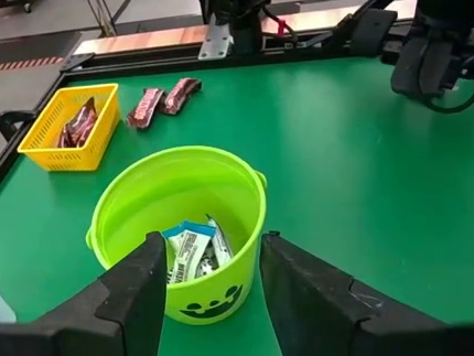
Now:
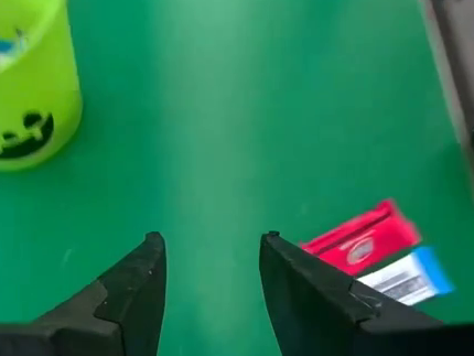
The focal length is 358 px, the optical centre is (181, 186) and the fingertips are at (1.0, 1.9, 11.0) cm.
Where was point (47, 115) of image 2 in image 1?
[240, 286]
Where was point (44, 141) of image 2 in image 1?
[232, 303]
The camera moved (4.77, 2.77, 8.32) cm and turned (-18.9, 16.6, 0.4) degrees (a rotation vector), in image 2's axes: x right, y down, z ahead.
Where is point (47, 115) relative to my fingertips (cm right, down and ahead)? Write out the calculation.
Match in image 1: (240, 286)
Lens distortion: small
Corrected for the turn = (240, 286) rotated by (18.9, -16.6, -0.4) degrees = (135, 164)
Shift in x = 135 - 47 = 88 px
Pixels from centre = 135 - 181 = -46 px
Depth = (focal length × move right - pixels from centre × move ahead) / shift = (358 × 4.77 - (-46) × 8.32) / 88 = (1707.66 - (-382.72)) / 88 = 2090.38 / 88 = 23.8 cm
Right of the camera = (x - centre x) × depth / focal length = (47 - 181) × 23.8 / 358 = -8.9 cm
Down from the camera = (y - centre y) × depth / focal length = (115 - 186) × 23.8 / 358 = -4.7 cm
Offset = (right, down, depth) - fingertips = (-8.9, -4.7, 23.8) - (1.0, 1.9, 11.0) = (-9.9, -6.6, 12.8) cm
Between the fingers? no
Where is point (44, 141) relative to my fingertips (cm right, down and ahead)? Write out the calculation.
Match in image 1: (232, 303)
Lens distortion: small
Corrected for the turn = (232, 303) rotated by (18.9, -16.6, -0.4) degrees = (127, 180)
Shift in x = 127 - 44 = 83 px
Pixels from centre = 127 - 181 = -54 px
Depth = (focal length × move right - pixels from centre × move ahead) / shift = (358 × 4.77 - (-54) × 8.32) / 83 = (1707.66 - (-449.28)) / 83 = 2156.94 / 83 = 26.0 cm
Right of the camera = (x - centre x) × depth / focal length = (44 - 181) × 26.0 / 358 = -9.9 cm
Down from the camera = (y - centre y) × depth / focal length = (141 - 186) × 26.0 / 358 = -3.3 cm
Offset = (right, down, depth) - fingertips = (-9.9, -3.3, 26.0) - (1.0, 1.9, 11.0) = (-10.9, -5.2, 15.0) cm
Between the fingers? no
